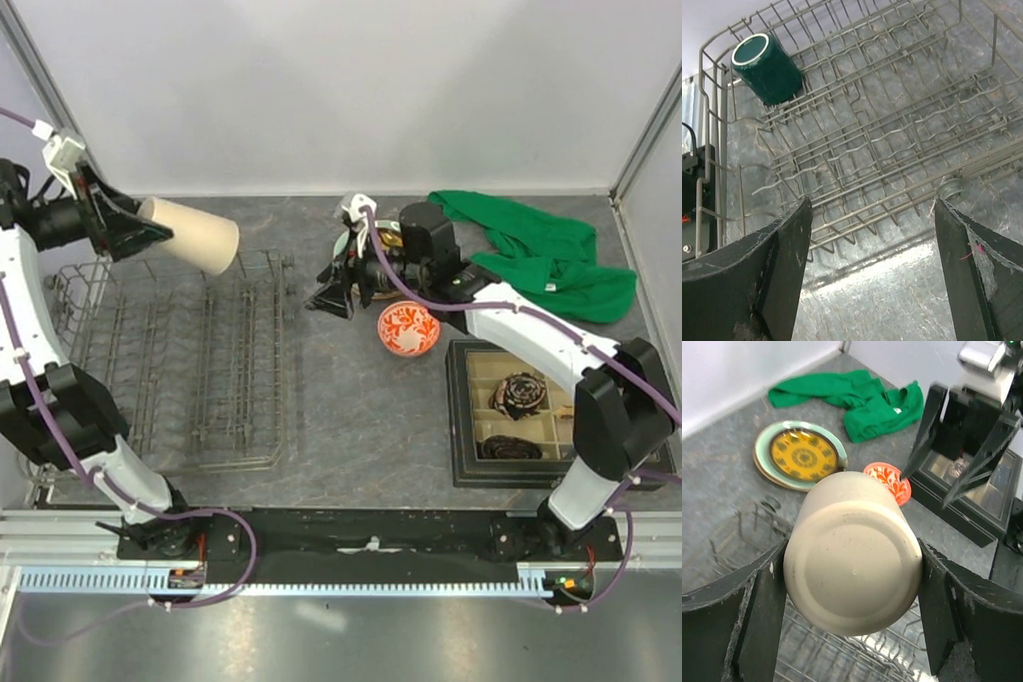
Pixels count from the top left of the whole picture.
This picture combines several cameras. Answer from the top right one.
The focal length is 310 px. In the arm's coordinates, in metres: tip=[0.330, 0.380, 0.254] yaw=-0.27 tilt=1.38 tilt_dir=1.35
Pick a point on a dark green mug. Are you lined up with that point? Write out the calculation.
Dark green mug: at (767, 70)
Going straight down, the gripper lands at: (924, 283)
Offset right in the image ≈ -0.215 m
Offset up in the image ≈ 0.317 m
Image right, in the arm's axes = (cos(yaw), sin(yaw)) = (cos(-0.27), sin(-0.27)) = (0.964, -0.267)
Image up, in the arm's axes = (-sin(yaw), cos(yaw)) = (0.267, 0.964)
Move = offset right × image right + offset up × image up = -0.215 × (0.964, -0.267) + 0.317 × (0.267, 0.964) = (-0.123, 0.363) m
New position = tip + move = (0.330, 0.380) + (-0.123, 0.363) = (0.207, 0.743) m
Distance to move = √((-0.123)² + 0.363²) = 0.383 m
Lined up (within 0.02 m)? 0.383 ≥ 0.02, so no
